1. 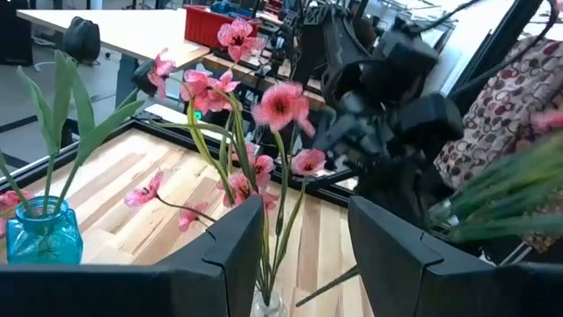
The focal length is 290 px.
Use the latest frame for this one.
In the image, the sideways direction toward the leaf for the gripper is left.
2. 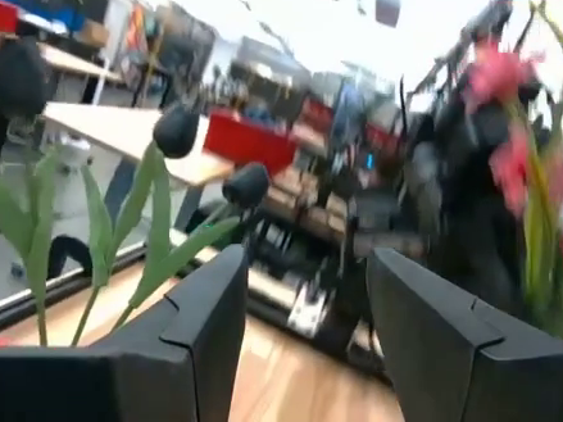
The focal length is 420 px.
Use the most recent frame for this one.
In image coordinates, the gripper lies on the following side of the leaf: right.
